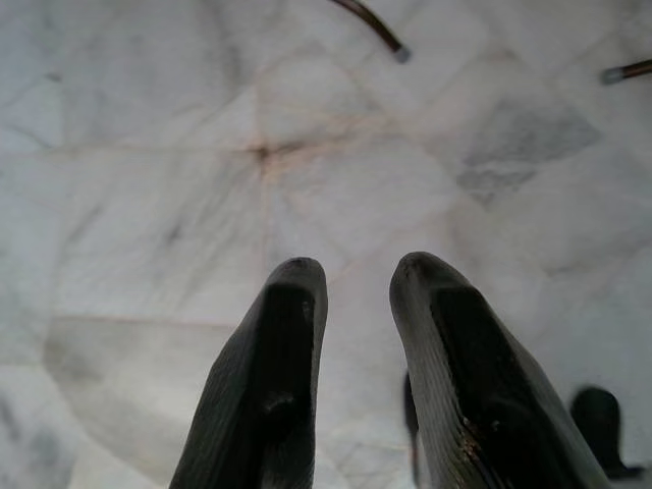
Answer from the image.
Please tell me the depth of the point at (129, 211) as seen from the camera.
80.0 centimetres
I'd like to know the distance between the point at (333, 206) and the point at (84, 234).
49.4 centimetres
How far off is the point at (260, 186) from whoever took this picture?
77.0 centimetres
From the point at (80, 170), how far is the point at (129, 211)?
14.4 centimetres
From where this photo was taken, how far away is the point at (84, 234)?
80.5 centimetres
From the camera, how far is the point at (80, 170)?
82.9 centimetres
If I'm looking through this camera, how far away is the point at (333, 206)?
74.1 centimetres
